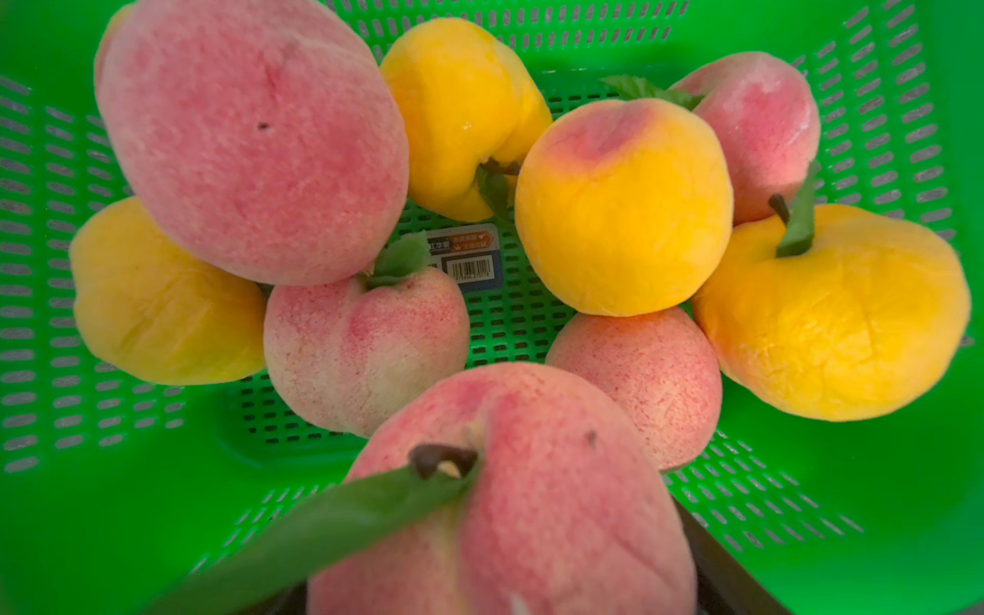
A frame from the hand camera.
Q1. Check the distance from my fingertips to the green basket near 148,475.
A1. Approximately 16.1 centimetres.

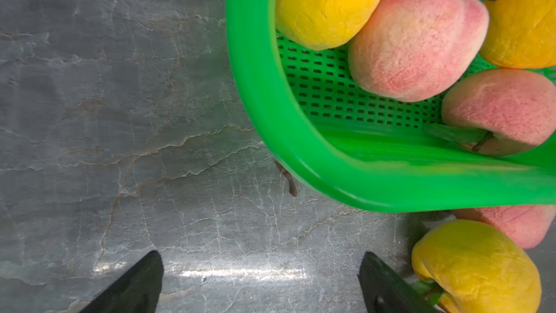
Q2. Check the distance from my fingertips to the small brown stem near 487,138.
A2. Approximately 22.5 centimetres.

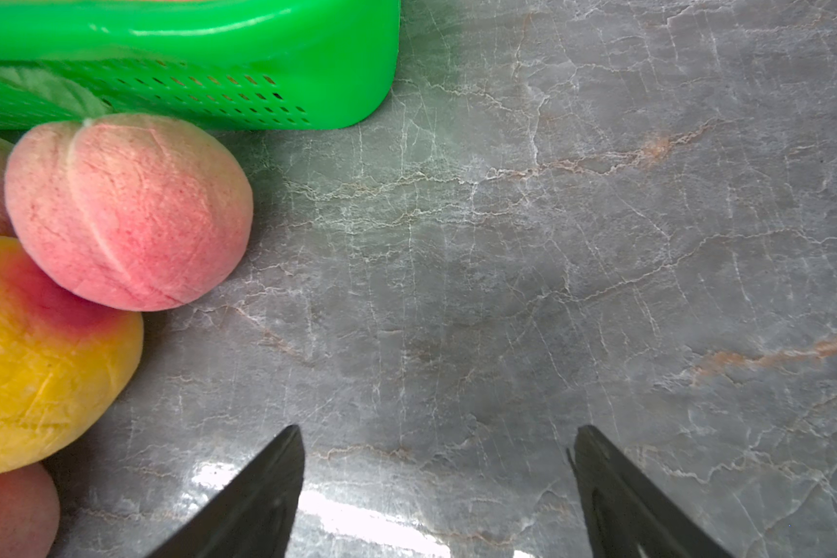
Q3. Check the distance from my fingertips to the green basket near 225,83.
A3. Approximately 14.8 centimetres.

